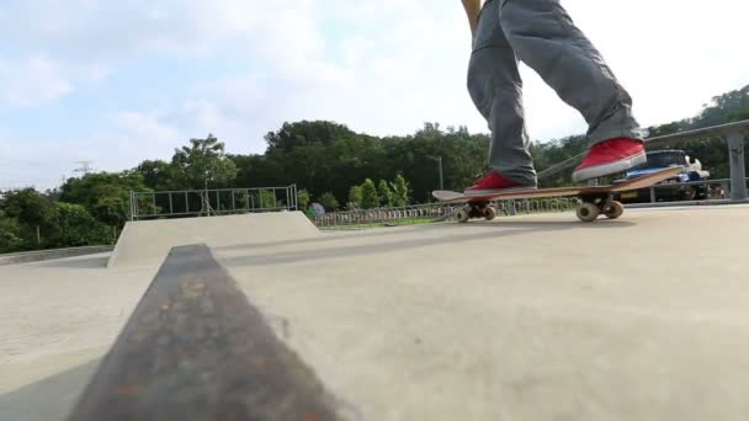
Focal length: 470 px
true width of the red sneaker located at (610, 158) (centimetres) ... 9
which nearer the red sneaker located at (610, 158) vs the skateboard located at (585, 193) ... red sneaker
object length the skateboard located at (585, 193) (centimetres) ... 80
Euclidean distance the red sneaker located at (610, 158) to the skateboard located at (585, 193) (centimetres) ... 26
